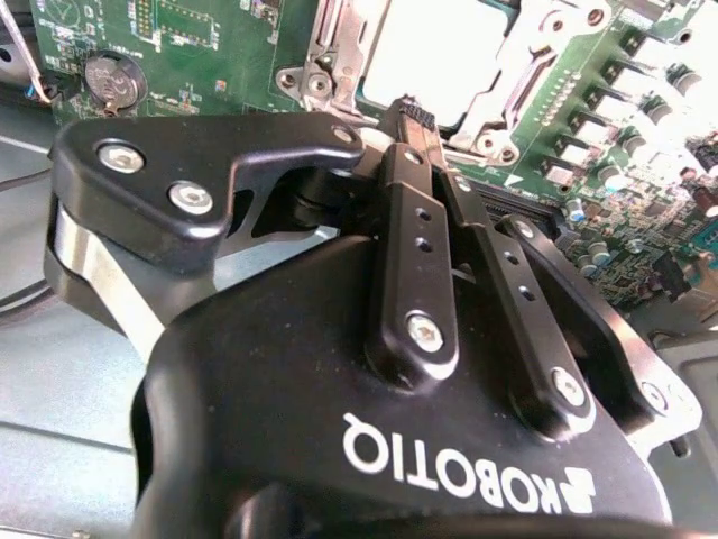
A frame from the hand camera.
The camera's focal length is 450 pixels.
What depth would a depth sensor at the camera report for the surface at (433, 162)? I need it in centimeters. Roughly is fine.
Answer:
14
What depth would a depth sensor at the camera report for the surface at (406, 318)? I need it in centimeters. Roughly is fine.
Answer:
8
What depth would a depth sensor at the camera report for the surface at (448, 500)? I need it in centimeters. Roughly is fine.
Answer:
6
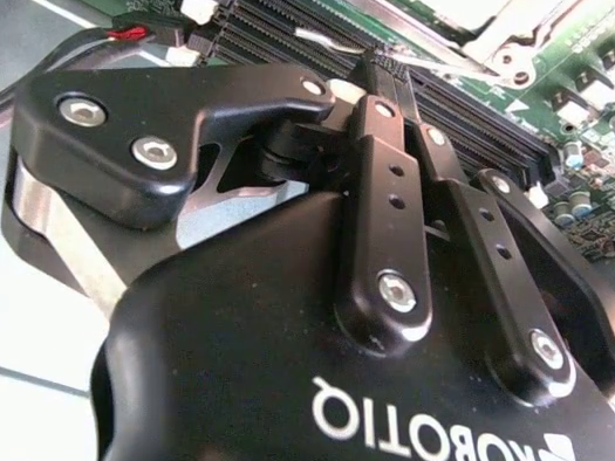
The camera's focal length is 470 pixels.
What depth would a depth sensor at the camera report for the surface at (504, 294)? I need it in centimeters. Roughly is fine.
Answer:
8
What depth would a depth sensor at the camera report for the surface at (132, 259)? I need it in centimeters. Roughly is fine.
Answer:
7
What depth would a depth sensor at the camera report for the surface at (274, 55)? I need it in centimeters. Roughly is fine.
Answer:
15
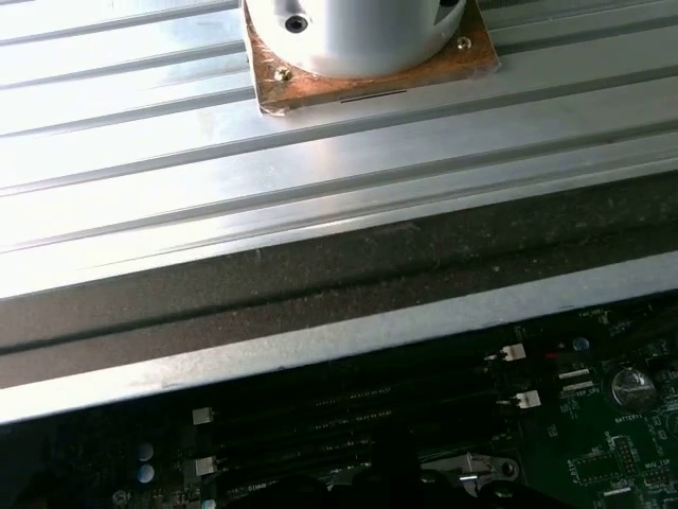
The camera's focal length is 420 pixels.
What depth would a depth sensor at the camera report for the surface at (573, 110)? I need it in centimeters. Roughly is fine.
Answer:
27
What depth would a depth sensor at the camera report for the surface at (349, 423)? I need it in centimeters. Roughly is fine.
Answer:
19
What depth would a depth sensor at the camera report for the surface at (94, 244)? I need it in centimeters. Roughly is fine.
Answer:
25
